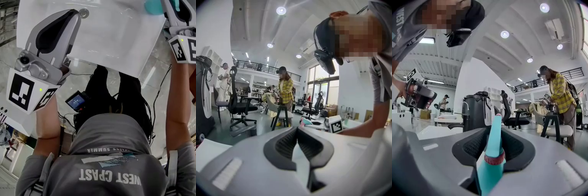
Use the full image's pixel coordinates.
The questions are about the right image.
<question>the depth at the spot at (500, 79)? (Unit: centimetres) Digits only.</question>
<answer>405</answer>
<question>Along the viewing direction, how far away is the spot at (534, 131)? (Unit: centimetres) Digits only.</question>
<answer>144</answer>
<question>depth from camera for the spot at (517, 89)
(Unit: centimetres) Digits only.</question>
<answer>712</answer>
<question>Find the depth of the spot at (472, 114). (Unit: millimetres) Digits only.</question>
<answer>1337</answer>
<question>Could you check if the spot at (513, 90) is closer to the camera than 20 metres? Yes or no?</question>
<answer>yes</answer>
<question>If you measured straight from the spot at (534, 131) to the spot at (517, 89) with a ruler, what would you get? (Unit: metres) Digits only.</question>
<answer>6.52</answer>
